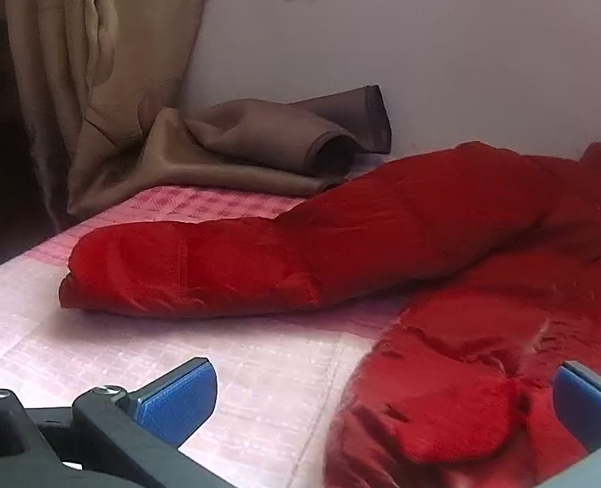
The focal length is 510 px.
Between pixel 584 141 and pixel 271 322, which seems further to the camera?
pixel 584 141

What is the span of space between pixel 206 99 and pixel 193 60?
76 mm

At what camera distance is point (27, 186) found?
0.849 m

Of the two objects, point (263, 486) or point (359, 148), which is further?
point (359, 148)

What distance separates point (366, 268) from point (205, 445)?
17.9 centimetres

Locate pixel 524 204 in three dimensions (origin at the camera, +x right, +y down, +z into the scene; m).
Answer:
(0.194, -0.036, 0.416)

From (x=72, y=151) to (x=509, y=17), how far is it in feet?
2.330

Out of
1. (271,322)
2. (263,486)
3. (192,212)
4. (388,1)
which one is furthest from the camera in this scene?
(388,1)

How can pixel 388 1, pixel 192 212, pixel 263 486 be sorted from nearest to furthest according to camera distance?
pixel 263 486 → pixel 192 212 → pixel 388 1

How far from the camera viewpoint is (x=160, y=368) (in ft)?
1.042

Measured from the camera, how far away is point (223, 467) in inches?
9.77

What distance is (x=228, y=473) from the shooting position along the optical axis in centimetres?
24.5

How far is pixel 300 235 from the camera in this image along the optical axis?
42.3cm

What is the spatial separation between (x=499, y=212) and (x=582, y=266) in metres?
0.085

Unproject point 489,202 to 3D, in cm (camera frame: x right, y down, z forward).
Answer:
(15.9, -3.6, 41.2)

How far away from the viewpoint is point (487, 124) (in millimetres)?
684

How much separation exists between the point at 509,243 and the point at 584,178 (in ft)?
0.503

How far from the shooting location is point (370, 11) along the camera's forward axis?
2.305 ft

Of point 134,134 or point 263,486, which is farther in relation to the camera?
point 134,134

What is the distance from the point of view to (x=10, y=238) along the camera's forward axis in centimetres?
84.5

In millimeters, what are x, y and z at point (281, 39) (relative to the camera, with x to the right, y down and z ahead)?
(-40, -328, 783)

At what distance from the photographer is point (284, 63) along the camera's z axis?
795 millimetres

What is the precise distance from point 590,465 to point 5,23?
99.1 cm
